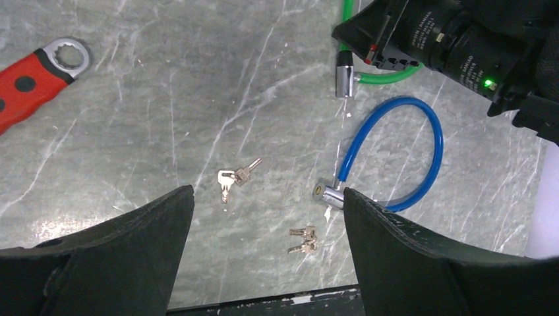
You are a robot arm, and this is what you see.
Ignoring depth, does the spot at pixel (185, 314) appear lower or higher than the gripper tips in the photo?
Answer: Lower.
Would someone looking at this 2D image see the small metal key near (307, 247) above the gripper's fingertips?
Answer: No.
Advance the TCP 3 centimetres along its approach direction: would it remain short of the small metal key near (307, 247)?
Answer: Yes.
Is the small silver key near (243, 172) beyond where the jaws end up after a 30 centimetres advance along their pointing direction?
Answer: No.
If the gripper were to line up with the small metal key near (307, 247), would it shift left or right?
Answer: Right.
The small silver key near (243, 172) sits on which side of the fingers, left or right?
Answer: Left.
